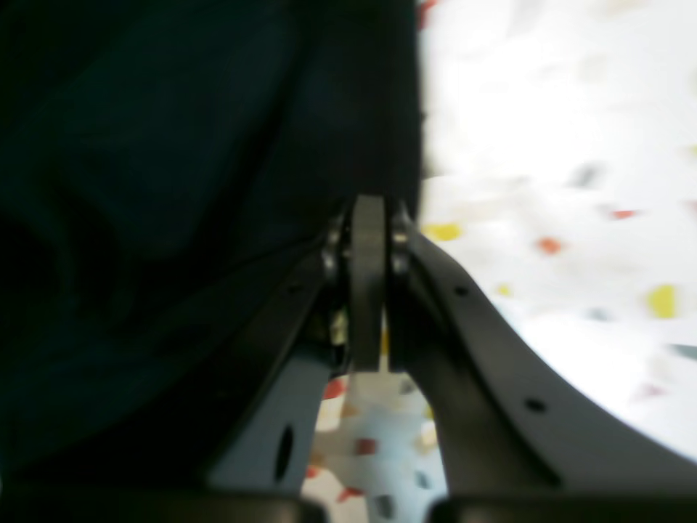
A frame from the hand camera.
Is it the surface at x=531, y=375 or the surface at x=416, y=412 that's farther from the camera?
The surface at x=416, y=412 is deeper.
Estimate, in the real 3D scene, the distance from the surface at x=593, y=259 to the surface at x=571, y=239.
It comes to 1 centimeter.
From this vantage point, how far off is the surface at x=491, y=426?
Roughly 6 centimeters from the viewpoint.
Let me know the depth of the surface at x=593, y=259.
13 centimeters.
